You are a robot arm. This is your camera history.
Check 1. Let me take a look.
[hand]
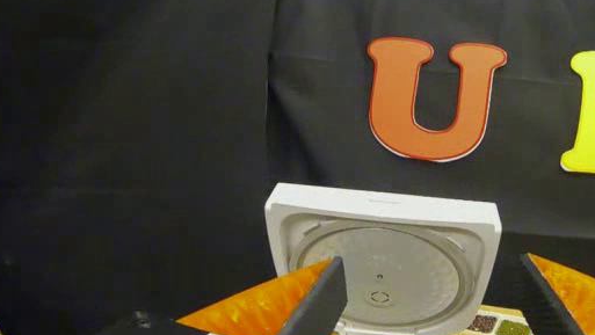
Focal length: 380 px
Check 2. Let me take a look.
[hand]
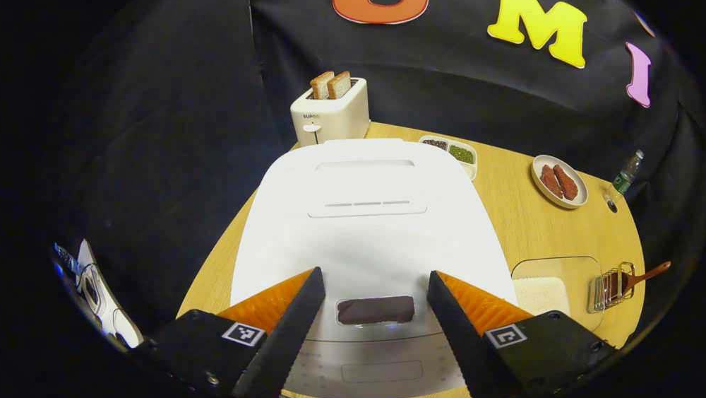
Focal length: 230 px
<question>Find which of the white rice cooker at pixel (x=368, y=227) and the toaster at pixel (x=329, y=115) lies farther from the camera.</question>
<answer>toaster</answer>
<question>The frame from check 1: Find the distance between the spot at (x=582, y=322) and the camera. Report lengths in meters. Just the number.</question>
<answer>0.077</answer>
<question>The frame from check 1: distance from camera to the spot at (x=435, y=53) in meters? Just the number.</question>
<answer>0.716</answer>
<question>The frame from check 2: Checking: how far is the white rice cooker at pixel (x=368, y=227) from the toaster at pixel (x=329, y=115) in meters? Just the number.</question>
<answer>0.269</answer>
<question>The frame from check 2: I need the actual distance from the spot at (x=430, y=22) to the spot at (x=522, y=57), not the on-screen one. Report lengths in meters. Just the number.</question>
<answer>0.276</answer>
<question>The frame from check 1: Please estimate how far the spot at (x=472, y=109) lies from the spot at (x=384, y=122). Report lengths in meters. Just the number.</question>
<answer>0.200</answer>
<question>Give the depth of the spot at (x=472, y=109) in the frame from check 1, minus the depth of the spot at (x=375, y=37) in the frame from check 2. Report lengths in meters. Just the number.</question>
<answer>0.240</answer>
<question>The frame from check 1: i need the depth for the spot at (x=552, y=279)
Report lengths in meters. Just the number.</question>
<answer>0.107</answer>
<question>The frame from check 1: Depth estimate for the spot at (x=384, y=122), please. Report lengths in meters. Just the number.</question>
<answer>0.801</answer>
